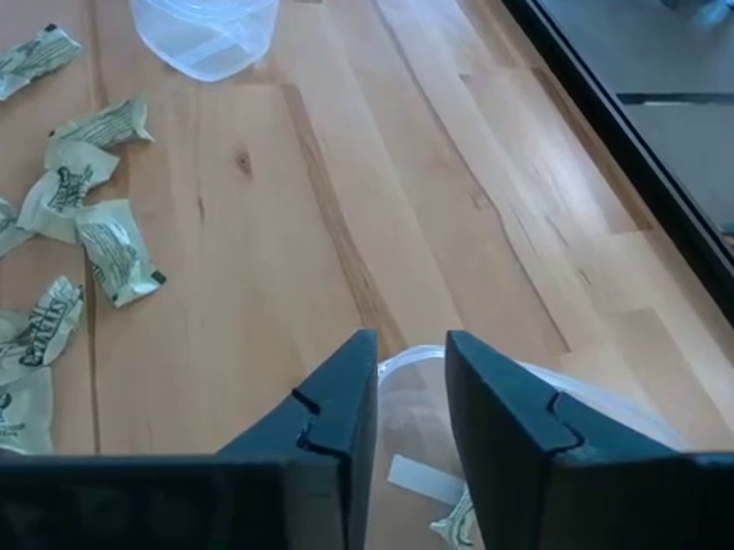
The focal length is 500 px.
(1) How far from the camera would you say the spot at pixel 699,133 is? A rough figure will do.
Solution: 81 in
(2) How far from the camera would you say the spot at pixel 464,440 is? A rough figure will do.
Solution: 4 in
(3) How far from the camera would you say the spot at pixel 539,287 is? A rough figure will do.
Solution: 11 in
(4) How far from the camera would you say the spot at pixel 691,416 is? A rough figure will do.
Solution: 10 in
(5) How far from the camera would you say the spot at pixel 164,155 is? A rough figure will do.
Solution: 11 in
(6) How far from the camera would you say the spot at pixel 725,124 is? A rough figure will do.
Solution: 84 in
